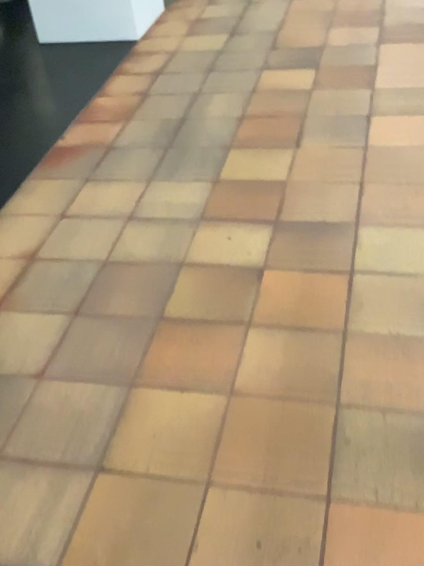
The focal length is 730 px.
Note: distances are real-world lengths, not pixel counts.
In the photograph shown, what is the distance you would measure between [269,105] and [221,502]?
190 centimetres

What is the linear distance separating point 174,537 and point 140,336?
61 centimetres

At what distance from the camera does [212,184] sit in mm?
2554

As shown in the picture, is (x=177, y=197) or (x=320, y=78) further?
(x=320, y=78)

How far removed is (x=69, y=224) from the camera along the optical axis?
2442 millimetres

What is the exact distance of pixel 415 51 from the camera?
10.8 ft

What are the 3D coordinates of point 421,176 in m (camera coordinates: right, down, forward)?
(0.71, -0.36, 2.44)

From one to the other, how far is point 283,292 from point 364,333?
0.27 meters

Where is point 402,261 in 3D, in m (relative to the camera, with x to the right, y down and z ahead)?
(0.54, -0.06, 2.09)

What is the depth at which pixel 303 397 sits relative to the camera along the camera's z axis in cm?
173

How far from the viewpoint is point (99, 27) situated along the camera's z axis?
3.78 metres

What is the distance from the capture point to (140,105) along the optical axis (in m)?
3.16

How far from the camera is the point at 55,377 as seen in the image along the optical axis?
188 centimetres

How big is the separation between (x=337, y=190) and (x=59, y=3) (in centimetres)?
218

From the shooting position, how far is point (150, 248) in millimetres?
2281

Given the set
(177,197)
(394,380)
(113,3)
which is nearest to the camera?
(394,380)

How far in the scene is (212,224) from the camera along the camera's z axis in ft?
7.70

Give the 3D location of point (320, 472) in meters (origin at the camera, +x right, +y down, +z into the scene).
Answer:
(0.23, 0.40, 1.57)

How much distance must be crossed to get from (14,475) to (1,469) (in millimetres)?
42

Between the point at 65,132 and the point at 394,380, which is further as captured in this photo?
the point at 65,132

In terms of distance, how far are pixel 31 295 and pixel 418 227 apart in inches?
46.4

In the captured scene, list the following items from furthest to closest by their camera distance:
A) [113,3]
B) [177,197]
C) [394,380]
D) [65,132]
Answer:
[113,3] > [65,132] > [177,197] > [394,380]
